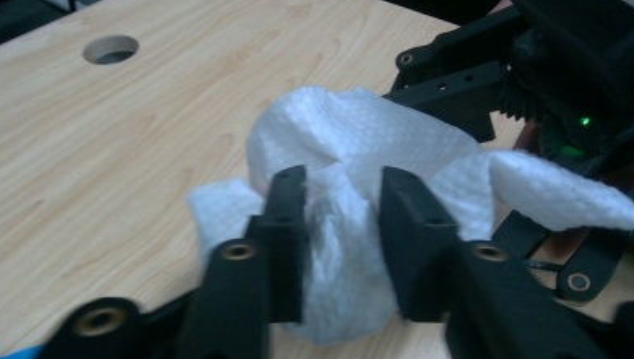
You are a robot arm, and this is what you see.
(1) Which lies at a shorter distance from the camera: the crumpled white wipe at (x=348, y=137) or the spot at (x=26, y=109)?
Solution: The crumpled white wipe at (x=348, y=137)
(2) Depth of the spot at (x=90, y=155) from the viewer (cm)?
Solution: 24.8 cm
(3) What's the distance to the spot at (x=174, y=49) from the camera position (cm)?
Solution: 33.2 cm
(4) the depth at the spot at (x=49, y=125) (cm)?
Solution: 26.3 cm
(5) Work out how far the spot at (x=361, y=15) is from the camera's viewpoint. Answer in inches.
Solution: 15.4 in
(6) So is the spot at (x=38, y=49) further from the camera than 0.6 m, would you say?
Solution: Nope
